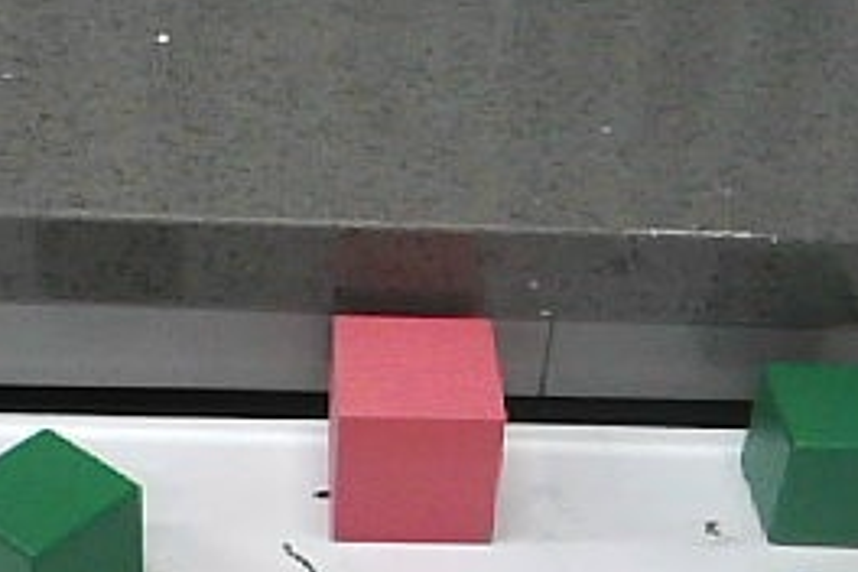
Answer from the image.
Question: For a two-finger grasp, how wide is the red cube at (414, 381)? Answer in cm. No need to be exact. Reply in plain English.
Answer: Maybe 6 cm.

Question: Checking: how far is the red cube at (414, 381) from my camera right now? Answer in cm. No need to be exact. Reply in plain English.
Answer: The red cube at (414, 381) sits about 56 cm away.

